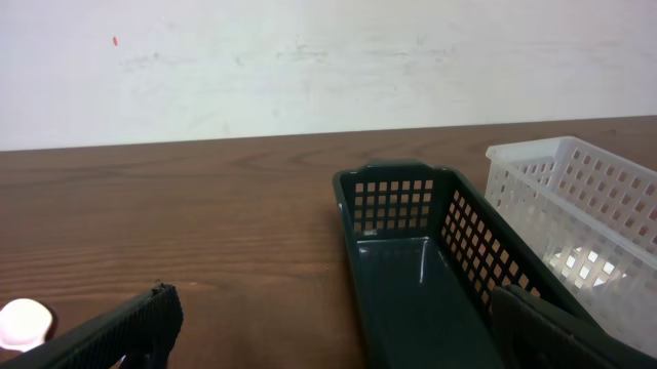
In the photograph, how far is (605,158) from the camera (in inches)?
14.33

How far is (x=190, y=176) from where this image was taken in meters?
0.476

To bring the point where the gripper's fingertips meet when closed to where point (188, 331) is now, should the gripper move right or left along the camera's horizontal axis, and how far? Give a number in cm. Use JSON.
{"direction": "left", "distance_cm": 11.4}

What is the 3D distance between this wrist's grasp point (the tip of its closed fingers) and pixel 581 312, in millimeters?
196

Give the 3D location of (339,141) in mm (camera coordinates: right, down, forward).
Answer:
(14, -75, 582)

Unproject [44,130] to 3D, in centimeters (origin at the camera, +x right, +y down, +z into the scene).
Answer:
(-46.6, -8.9, 53.6)

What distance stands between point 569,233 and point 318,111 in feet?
1.398

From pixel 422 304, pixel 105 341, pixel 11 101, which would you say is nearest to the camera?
pixel 105 341

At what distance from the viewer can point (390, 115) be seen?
0.640 metres

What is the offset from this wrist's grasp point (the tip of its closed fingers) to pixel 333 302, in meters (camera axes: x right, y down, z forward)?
(0.003, 0.070, 0.199)

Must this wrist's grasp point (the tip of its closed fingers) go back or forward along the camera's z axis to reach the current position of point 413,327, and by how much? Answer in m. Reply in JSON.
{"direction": "forward", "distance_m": 0.179}

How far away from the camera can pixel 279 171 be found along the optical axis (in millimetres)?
491

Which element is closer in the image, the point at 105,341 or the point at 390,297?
the point at 105,341

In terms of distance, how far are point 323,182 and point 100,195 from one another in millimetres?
294

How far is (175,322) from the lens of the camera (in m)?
0.096

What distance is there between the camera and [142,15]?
482mm

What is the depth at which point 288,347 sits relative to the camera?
258 millimetres

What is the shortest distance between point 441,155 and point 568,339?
50.7cm

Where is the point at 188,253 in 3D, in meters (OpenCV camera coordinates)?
(-0.148, 0.071, 0.344)

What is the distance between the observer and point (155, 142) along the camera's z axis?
1.872 ft

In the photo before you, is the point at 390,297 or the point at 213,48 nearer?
the point at 390,297

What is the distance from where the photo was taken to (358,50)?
0.566 metres

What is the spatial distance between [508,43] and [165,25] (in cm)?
58.7

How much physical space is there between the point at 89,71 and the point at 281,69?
0.959 ft

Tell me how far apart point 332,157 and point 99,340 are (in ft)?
1.554

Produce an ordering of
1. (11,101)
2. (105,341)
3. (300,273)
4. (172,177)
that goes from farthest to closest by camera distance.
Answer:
(11,101)
(172,177)
(300,273)
(105,341)
